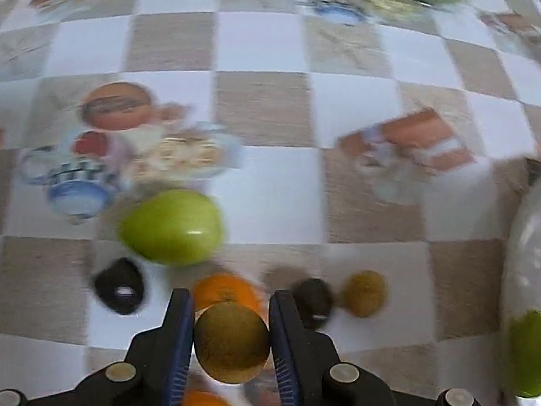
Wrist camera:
Question: In a top-to-bottom list of what's in the photo, would the brown kiwi be placed after the green apple?
Answer: Yes

Question: With a gradient filter shading the upper part of the frame, which of the green apple or the brown kiwi receives heavier shading?
Answer: The green apple

Question: Which of the brown kiwi or the green apple could the wrist camera touch with a longer straight move?
Answer: The green apple

